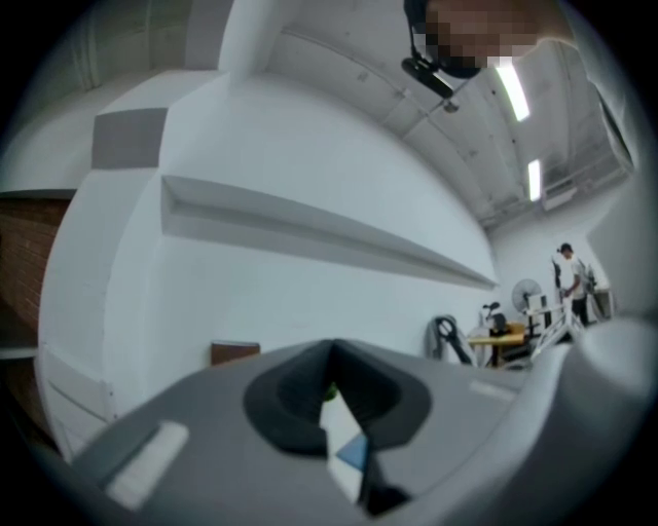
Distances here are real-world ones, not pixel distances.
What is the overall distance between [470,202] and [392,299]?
3.338 m

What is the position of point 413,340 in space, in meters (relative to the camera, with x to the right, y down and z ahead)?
(0.514, 0.479, 0.826)

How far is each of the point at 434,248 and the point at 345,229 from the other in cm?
67.4

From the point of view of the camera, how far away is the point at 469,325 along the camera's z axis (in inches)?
52.09

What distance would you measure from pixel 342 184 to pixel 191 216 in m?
0.656

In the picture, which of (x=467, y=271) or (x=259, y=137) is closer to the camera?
(x=259, y=137)

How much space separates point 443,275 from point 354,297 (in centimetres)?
106.6

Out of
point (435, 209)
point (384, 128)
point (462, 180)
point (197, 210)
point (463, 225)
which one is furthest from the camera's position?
point (462, 180)

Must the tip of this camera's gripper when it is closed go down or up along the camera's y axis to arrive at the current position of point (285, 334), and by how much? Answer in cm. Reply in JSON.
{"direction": "down", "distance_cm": 21.0}

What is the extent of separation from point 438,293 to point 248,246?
1361 millimetres

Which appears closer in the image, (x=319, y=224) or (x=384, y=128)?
(x=319, y=224)

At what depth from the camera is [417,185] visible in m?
1.160

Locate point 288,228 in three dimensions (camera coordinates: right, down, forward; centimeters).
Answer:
(-18.3, -15.1, 65.7)

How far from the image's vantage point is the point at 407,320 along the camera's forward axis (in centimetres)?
84.4

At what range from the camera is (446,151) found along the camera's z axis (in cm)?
158.2

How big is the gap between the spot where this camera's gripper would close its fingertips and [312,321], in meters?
0.518

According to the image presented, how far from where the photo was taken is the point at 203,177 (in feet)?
1.262

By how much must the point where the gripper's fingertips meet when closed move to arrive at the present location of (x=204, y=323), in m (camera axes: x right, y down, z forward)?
(-0.425, 0.147, 0.301)

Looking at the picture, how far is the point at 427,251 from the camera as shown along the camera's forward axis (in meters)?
0.930

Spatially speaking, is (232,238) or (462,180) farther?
(462,180)

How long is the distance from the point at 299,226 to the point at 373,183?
0.491 metres

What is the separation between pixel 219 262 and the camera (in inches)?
19.29

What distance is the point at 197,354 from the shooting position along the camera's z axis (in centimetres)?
36.8

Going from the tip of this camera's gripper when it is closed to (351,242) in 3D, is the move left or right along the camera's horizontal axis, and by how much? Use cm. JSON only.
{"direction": "right", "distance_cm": 10.2}

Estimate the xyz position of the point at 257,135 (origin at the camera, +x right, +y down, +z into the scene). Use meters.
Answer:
(-0.320, -0.566, 0.531)

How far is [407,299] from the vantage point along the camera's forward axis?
2.936ft

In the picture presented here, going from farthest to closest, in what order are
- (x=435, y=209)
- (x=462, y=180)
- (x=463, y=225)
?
(x=462, y=180)
(x=463, y=225)
(x=435, y=209)
